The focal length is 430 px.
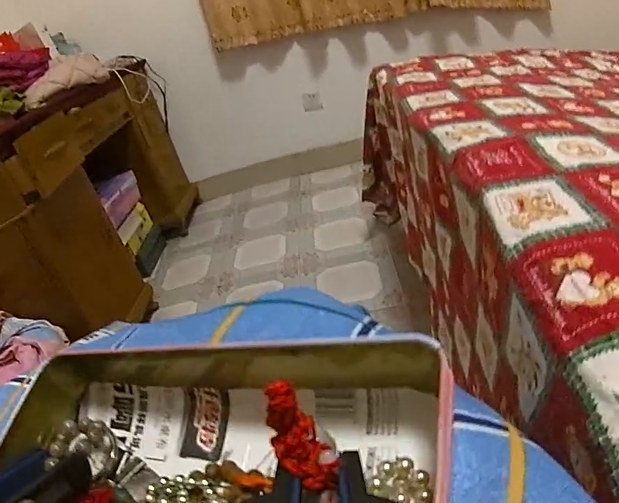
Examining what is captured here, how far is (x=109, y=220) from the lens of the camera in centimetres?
123.9

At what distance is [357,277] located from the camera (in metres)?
1.310

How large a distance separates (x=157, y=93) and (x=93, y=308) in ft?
3.860

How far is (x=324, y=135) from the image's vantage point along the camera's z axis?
202.5cm

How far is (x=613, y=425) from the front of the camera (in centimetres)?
15.6

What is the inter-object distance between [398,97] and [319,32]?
49.91 inches

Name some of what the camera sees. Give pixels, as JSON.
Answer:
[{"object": "red knotted cord", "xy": [294, 438]}]

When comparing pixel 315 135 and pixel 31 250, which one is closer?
pixel 31 250

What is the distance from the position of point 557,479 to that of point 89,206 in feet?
4.138

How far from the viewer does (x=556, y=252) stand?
0.854 ft

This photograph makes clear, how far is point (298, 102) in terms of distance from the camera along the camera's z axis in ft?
6.367

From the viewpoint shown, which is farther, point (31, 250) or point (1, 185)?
point (31, 250)

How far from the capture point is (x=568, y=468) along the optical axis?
0.194 meters

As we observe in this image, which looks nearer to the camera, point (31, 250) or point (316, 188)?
point (31, 250)

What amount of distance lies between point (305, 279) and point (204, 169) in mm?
1031

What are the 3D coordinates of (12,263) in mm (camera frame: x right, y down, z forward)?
(-764, -16, 932)

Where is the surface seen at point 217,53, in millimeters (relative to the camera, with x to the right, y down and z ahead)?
(-403, -923, 1787)

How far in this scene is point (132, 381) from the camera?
201 millimetres
